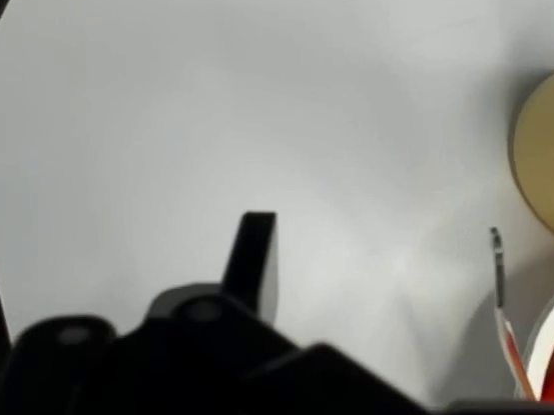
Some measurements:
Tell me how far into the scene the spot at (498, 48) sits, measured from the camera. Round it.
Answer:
Roughly 36 cm from the viewpoint.
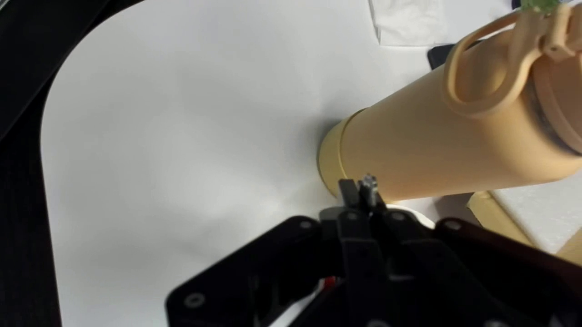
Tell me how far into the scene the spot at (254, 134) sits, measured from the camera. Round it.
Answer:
Roughly 32 cm from the viewpoint.
